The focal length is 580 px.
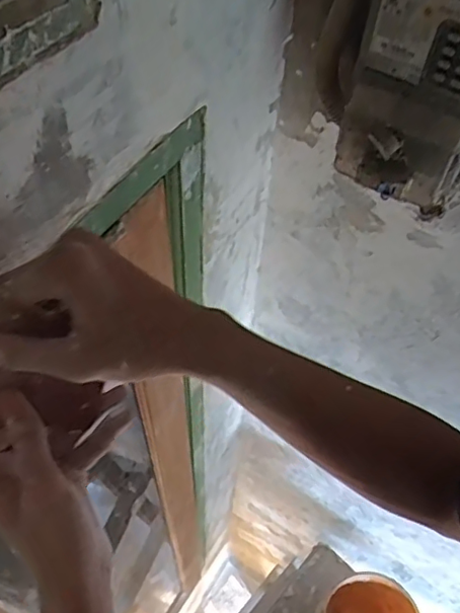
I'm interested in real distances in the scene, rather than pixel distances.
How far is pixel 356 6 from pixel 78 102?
24.3cm

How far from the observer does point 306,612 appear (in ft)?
3.375

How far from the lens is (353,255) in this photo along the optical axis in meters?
0.695

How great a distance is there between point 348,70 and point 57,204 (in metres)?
0.279

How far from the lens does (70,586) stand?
0.319 meters

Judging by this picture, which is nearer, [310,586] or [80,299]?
[80,299]

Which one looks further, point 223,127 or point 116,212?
point 223,127

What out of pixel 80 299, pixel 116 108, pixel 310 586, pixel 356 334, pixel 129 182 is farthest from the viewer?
pixel 310 586

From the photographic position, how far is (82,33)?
12.58 inches

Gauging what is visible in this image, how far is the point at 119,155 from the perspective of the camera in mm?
399

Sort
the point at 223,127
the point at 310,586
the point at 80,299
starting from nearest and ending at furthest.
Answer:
the point at 80,299
the point at 223,127
the point at 310,586

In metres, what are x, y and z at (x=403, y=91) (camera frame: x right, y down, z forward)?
(0.137, -0.168, 0.467)

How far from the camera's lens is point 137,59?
367 millimetres

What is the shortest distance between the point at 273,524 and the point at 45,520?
1336 millimetres

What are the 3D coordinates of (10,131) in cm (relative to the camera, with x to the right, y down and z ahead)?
(-11.2, -8.9, 30.6)

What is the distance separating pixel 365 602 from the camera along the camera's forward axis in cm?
104.6

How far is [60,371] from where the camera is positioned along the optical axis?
30.3cm

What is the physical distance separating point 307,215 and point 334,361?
272 mm

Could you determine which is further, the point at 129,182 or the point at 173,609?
the point at 173,609

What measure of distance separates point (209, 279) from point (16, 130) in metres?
0.362

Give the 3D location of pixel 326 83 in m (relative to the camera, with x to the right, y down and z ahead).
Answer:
(0.085, -0.194, 0.522)

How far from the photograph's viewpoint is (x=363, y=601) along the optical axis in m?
1.046

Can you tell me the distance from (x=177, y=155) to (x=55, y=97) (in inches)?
6.42
